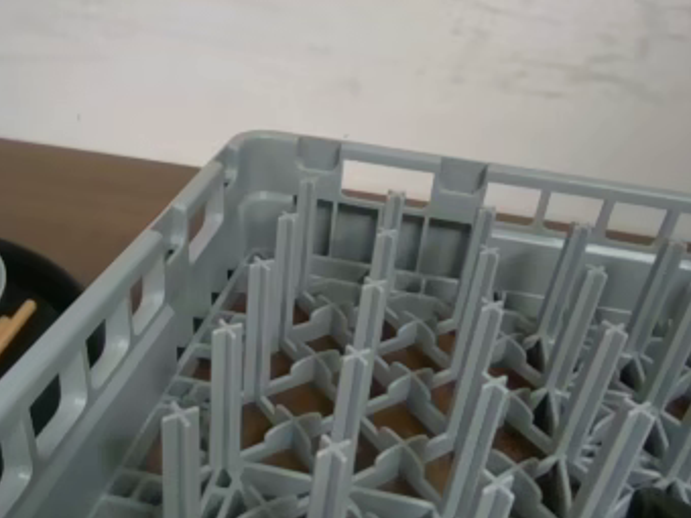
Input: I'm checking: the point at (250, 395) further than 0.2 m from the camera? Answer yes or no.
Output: Yes
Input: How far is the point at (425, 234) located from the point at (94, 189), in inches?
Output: About 12.0 in
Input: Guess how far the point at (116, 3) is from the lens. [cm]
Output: About 58.6 cm
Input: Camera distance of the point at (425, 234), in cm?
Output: About 46.6 cm
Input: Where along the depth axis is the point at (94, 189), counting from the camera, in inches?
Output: About 22.8 in
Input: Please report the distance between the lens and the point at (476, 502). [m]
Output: About 0.231 m
